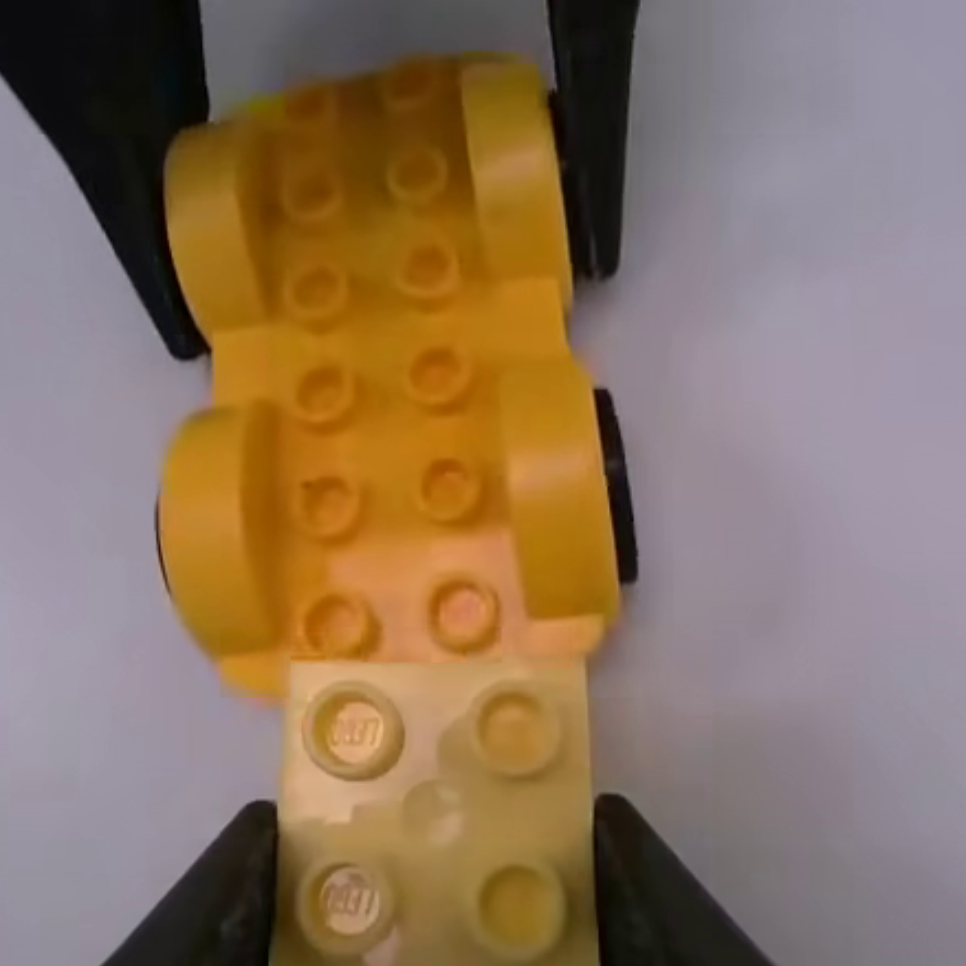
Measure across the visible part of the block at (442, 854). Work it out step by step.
Physical size ≈ 3.2 cm
Opposite edges: (280, 854), (590, 854)
Size in pixels = 590 - 280 = 310 px
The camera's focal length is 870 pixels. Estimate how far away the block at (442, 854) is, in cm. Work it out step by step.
Distance from the camera = focal length × physical size / size in pixels = 870 × 3.2 / 310 = 9.0 cm
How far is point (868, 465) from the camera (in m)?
0.124
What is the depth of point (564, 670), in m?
0.095
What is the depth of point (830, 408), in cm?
12.8
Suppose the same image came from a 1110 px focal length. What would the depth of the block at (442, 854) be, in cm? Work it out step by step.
Distance from the camera = focal length × physical size / size in pixels = 1110 × 3.2 / 310 = 11.5 cm
